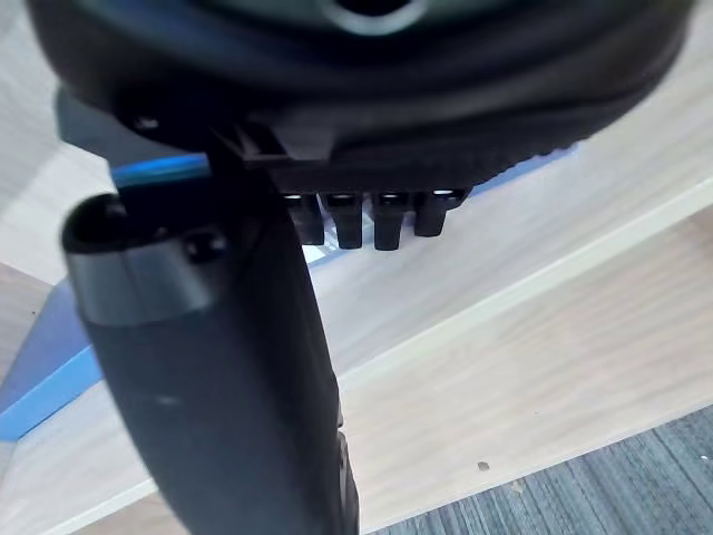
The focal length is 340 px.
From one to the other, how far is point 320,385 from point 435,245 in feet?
0.337

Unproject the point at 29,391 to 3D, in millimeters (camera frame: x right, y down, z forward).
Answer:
(-302, 109, 297)

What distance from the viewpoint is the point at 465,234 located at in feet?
0.529

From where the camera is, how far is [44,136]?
1.166 ft

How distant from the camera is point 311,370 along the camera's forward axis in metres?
0.070

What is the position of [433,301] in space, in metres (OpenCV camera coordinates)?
(0.029, 0.012, 0.139)

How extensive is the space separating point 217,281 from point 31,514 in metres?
0.329

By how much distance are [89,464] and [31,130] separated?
1.154 feet

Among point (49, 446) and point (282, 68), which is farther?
point (49, 446)

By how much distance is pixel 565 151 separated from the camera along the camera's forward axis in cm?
15.7

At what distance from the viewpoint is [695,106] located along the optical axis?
13.8 centimetres

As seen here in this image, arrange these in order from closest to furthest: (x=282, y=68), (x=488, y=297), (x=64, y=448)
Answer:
1. (x=282, y=68)
2. (x=488, y=297)
3. (x=64, y=448)

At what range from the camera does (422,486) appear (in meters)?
0.479

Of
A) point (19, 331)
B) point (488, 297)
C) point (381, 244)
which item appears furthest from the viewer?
point (19, 331)

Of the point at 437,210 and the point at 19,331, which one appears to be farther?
the point at 19,331

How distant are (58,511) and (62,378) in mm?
117

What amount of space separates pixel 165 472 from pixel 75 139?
0.057 m

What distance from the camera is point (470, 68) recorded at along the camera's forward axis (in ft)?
0.152

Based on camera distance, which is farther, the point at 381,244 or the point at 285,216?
the point at 381,244

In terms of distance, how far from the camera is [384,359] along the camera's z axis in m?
0.131

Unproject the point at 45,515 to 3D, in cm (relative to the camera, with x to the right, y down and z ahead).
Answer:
(-22.0, 16.8, 22.2)

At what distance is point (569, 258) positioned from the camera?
118mm

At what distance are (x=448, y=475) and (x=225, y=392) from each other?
0.506m
